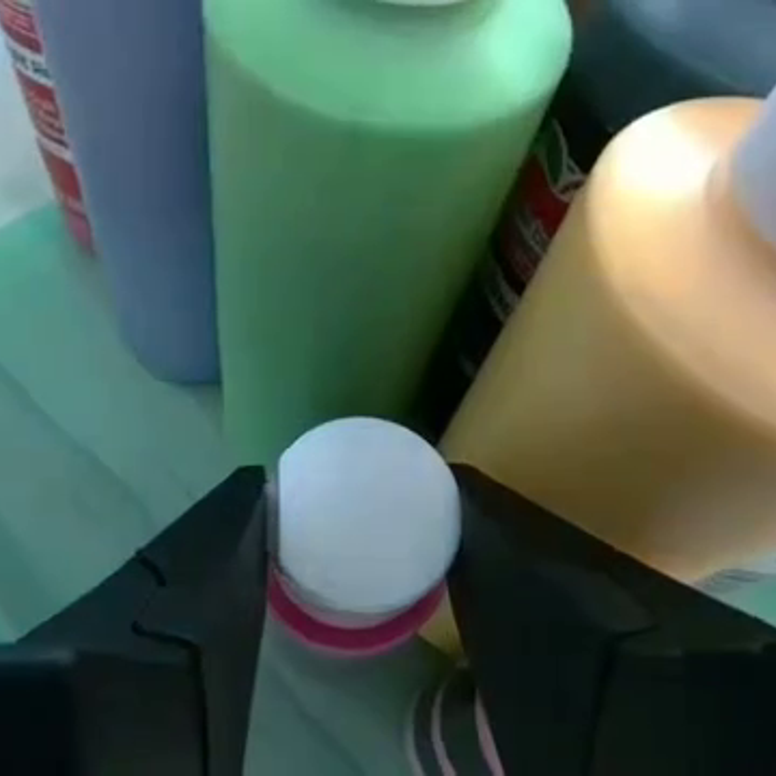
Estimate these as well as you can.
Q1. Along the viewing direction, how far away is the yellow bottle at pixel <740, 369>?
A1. approximately 6.0 cm

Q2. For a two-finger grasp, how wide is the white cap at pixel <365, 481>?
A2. approximately 2.4 cm

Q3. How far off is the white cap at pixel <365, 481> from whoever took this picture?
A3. approximately 9.3 cm

